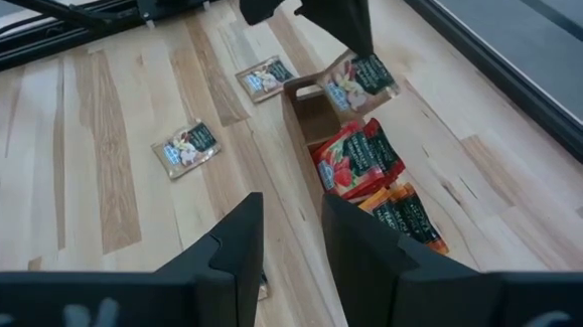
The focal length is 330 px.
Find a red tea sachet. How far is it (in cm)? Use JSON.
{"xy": [351, 174], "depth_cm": 32.6}
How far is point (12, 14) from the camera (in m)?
0.647
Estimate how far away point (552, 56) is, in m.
1.568
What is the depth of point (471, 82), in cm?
43.8
